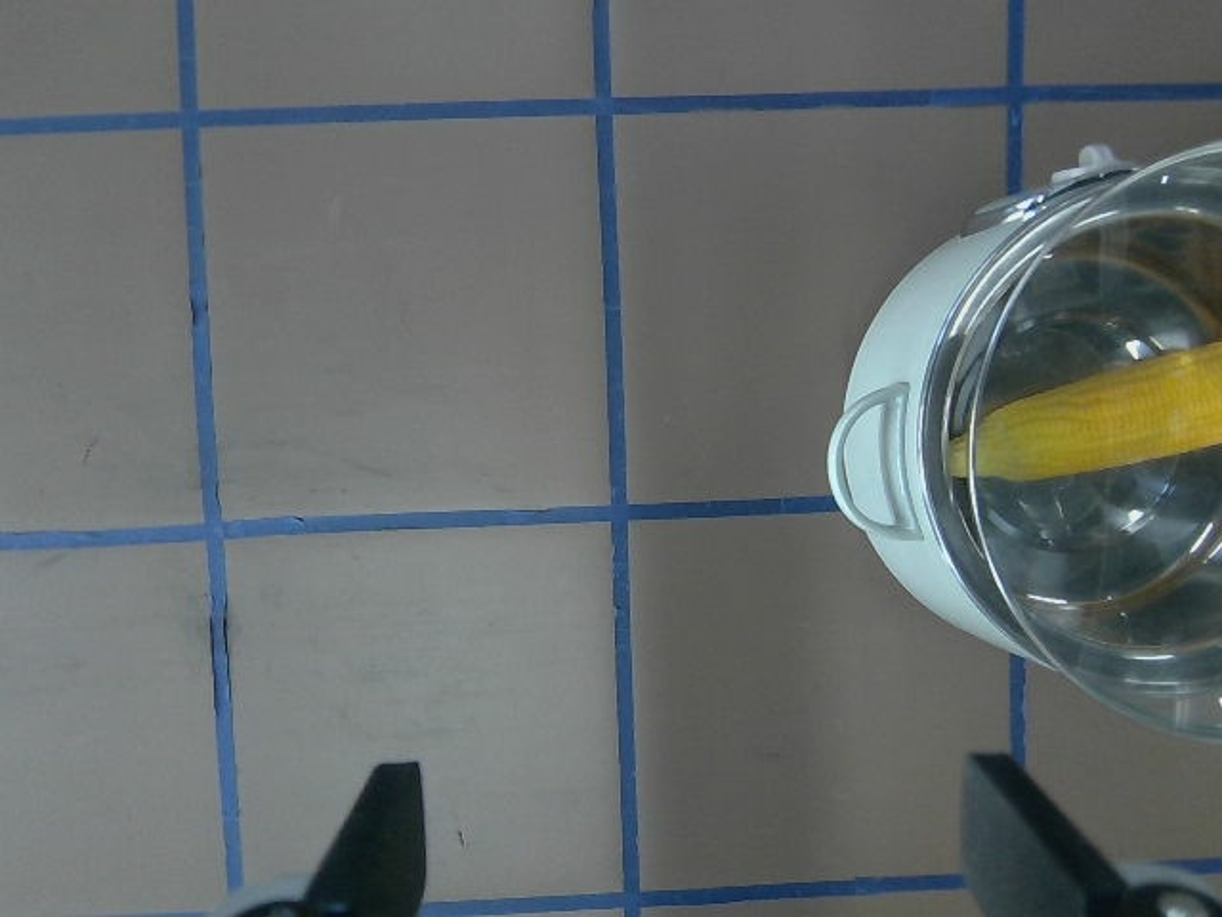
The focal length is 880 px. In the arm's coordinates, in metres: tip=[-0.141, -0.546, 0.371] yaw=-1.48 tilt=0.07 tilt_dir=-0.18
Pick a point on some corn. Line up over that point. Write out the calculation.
Corn: pixel (1148, 409)
Going straight down, the gripper lands at: (626, 534)
Gap right in the image ~ 0.255 m
Gap up in the image ~ 0.069 m
Image right, in the arm's axes = (cos(yaw), sin(yaw)) = (cos(-1.48), sin(-1.48)) = (0.091, -0.996)
Image up, in the arm's axes = (-sin(yaw), cos(yaw)) = (0.996, 0.091)
Move = gap right * image right + gap up * image up = 0.255 * (0.091, -0.996) + 0.069 * (0.996, 0.091) = (0.092, -0.248) m
Target = tip + move = (-0.141, -0.546) + (0.092, -0.248) = (-0.049, -0.794) m
Length of the move = sqrt(0.092**2 + (-0.248)**2) = 0.265 m
Already lined up (within 0.02 m)? 0.265 >= 0.02, so no
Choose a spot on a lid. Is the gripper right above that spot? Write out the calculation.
Lid: pixel (1089, 453)
Going straight down, the gripper lands at: (626, 534)
Gap right in the image ~ 0.227 m
Gap up in the image ~ 0.048 m
Image right, in the arm's axes = (cos(yaw), sin(yaw)) = (cos(-1.48), sin(-1.48)) = (0.091, -0.996)
Image up, in the arm's axes = (-sin(yaw), cos(yaw)) = (0.996, 0.091)
Move = gap right * image right + gap up * image up = 0.227 * (0.091, -0.996) + 0.048 * (0.996, 0.091) = (0.068, -0.222) m
Target = tip + move = (-0.141, -0.546) + (0.068, -0.222) = (-0.073, -0.768) m
Length of the move = sqrt(0.068**2 + (-0.222)**2) = 0.232 m
Lined up (within 0.02 m)? 0.232 >= 0.02, so no
